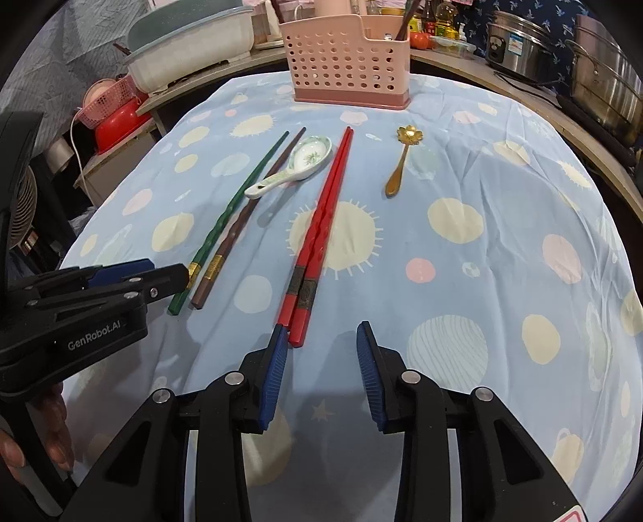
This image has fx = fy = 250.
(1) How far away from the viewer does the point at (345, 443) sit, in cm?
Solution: Approx. 9.8 cm
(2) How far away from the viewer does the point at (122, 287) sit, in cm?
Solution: Approx. 8.5 cm
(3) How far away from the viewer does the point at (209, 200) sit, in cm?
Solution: Approx. 21.0 cm
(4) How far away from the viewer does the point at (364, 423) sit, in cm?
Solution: Approx. 10.3 cm
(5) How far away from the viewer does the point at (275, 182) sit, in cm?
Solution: Approx. 17.5 cm
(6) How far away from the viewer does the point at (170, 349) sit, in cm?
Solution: Approx. 13.2 cm
